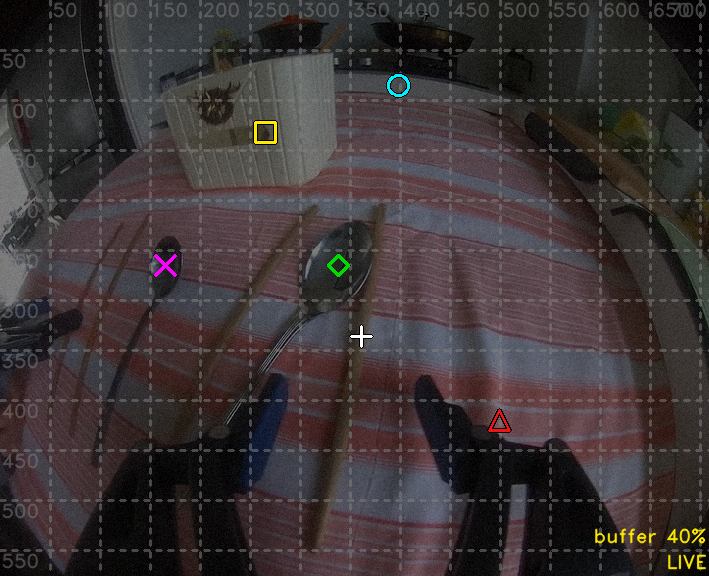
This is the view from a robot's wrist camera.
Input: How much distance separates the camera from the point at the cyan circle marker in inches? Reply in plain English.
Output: I'd estimate 18.2 in.
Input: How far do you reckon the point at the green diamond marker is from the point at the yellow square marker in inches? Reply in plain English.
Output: About 5.7 in apart.
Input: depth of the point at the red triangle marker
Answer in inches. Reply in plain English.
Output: The depth is 4.6 in.
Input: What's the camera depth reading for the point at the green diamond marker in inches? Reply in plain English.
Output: About 6.3 in from the camera.
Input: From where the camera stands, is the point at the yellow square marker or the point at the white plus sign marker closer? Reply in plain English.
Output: That would be the point at the white plus sign marker.
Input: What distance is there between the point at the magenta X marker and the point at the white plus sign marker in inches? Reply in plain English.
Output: Around 6.0 in.
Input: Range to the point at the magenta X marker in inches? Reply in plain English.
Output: Its depth is about 6.6 in.
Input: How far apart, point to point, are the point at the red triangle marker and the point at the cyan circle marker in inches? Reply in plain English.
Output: About 26.0 in.
